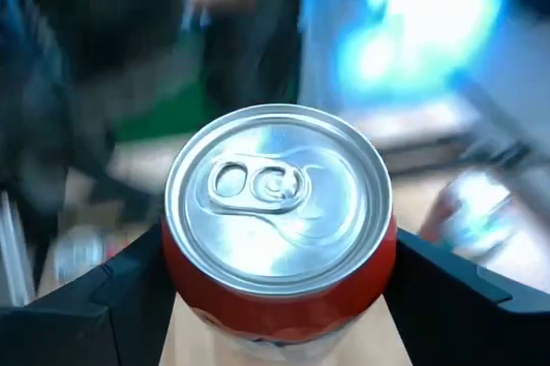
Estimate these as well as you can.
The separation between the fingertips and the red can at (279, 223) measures 32 millimeters.
